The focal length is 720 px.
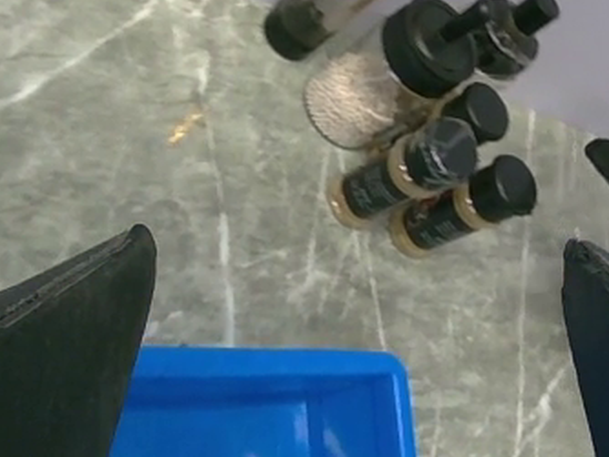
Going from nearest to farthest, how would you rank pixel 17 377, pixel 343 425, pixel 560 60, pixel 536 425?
1. pixel 17 377
2. pixel 343 425
3. pixel 536 425
4. pixel 560 60

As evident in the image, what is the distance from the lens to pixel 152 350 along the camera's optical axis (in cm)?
30.0

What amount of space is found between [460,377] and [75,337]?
41.8 cm

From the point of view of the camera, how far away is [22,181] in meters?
0.379

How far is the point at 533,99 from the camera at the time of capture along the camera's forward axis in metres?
0.638

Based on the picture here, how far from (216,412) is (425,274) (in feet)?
0.626

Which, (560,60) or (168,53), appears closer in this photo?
(168,53)

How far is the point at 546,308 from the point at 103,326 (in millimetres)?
505

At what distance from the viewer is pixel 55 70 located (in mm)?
404

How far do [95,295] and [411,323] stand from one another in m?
0.384

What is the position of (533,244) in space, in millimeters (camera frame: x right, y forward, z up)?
(194, 592, -14)

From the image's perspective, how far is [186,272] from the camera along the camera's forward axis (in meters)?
0.413

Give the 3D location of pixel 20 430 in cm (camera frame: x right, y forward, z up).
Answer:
(-3.8, 10.4, -2.7)

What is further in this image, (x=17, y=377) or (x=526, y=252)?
(x=526, y=252)

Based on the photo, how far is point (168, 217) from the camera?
0.417 meters

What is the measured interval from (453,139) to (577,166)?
31.5 cm

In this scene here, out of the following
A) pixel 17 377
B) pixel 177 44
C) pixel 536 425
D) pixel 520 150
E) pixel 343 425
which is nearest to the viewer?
pixel 17 377

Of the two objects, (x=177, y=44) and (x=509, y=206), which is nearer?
(x=509, y=206)

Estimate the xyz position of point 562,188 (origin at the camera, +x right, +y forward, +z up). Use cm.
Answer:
(23.9, 64.1, 3.7)

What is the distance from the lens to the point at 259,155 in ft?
1.523

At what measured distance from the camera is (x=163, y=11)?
456mm

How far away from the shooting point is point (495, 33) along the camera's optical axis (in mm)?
464

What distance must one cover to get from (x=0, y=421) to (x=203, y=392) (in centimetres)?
25.8
